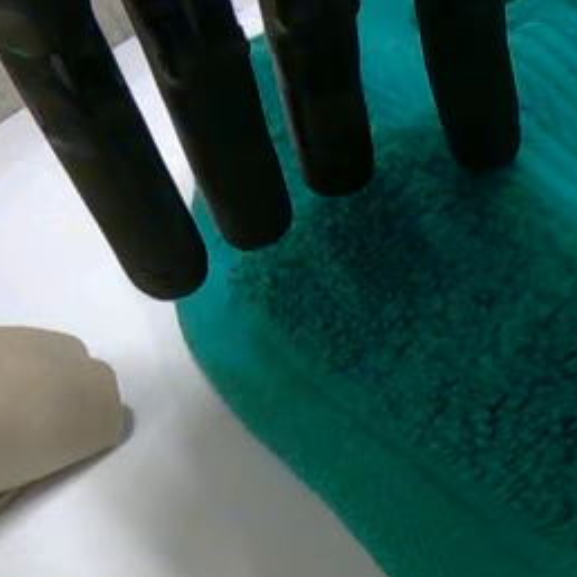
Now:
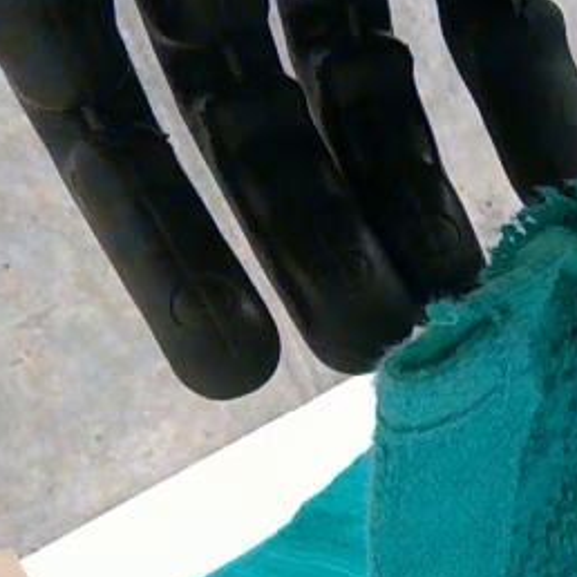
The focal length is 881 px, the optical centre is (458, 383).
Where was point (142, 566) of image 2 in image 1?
out of view
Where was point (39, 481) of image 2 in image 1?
out of view
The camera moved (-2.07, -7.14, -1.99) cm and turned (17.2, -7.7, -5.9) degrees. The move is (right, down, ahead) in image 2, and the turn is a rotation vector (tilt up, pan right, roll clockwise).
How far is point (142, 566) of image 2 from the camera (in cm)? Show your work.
Match in image 1: out of view, so can't triangulate
Depth ≈ 48.6 cm
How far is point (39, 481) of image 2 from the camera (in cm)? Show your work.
Match in image 1: out of view, so can't triangulate
Depth ≈ 60.6 cm
